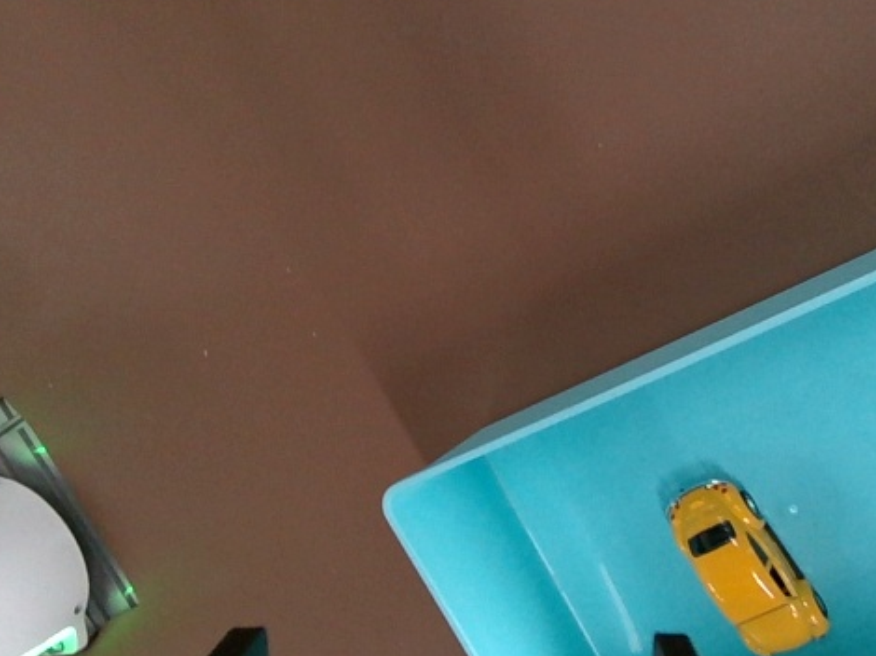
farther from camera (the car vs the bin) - the bin
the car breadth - 5 cm
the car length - 10 cm
